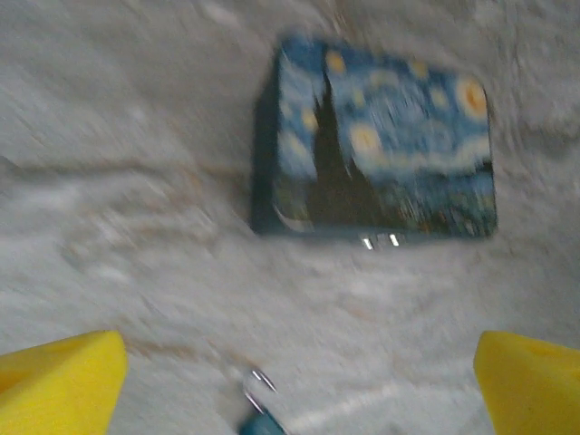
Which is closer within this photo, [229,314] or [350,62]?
[350,62]

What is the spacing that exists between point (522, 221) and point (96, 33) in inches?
16.92

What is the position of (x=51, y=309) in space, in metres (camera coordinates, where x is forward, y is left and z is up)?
(0.222, 0.154, -0.058)

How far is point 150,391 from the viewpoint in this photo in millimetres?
234

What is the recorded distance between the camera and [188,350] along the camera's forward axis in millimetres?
246

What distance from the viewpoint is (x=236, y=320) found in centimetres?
26.0

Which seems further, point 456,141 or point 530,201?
point 530,201

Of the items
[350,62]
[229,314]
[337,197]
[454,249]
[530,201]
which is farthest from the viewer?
[530,201]

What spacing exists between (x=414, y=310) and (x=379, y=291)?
0.130ft

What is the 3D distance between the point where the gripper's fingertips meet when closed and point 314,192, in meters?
0.131

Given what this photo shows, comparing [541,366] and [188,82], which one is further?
[188,82]

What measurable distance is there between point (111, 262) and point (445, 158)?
0.243m

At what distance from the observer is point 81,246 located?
0.234 metres

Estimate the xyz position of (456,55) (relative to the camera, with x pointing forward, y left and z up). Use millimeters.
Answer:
(383, -176, 177)

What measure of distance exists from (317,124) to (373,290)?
15.4 cm

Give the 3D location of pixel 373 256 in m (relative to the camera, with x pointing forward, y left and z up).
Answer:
(0.308, -0.069, -0.033)

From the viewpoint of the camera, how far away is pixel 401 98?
0.817 feet

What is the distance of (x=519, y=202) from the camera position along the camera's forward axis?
37.9 centimetres

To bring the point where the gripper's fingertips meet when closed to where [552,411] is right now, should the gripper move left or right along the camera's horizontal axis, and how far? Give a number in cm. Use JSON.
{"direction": "right", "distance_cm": 4.8}

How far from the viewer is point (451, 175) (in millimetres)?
253

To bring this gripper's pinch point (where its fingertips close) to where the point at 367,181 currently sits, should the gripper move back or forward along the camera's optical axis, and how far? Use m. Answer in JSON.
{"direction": "forward", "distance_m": 0.135}

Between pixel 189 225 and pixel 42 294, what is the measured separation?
0.101 meters

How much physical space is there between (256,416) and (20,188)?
0.728 feet

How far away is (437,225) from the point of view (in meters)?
0.242

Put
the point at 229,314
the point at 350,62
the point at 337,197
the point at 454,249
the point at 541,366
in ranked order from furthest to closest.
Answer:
1. the point at 454,249
2. the point at 229,314
3. the point at 350,62
4. the point at 337,197
5. the point at 541,366

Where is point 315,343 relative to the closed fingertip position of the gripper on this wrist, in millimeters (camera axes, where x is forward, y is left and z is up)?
(185, -15, -63)

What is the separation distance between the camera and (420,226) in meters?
0.237
